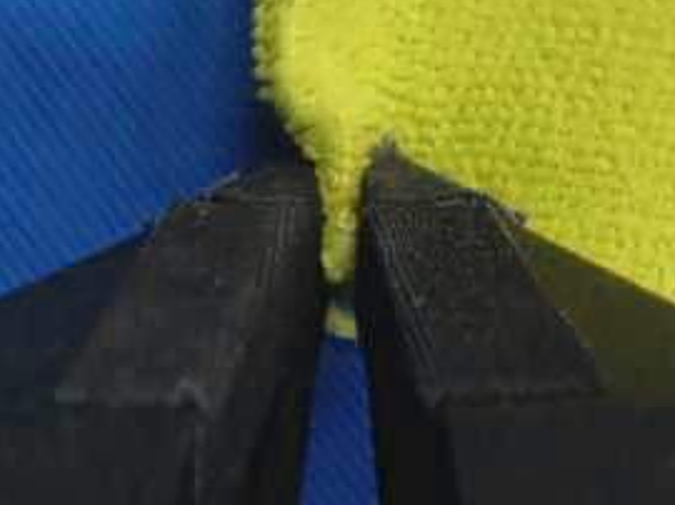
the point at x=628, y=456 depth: 8 centimeters
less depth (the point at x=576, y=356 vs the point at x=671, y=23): the point at x=576, y=356
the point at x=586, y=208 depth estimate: 14 centimeters
